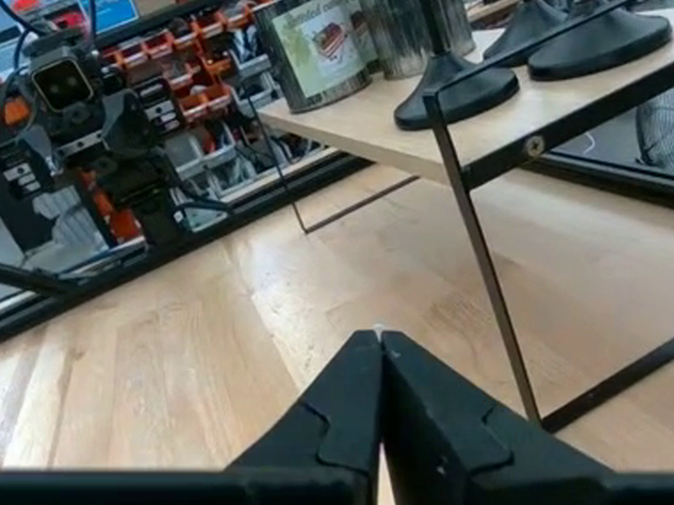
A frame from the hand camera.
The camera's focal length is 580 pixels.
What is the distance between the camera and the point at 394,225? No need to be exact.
Roughly 23in
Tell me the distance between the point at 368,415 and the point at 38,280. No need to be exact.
Roughly 30in
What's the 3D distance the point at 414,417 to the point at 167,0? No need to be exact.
Roughly 101in
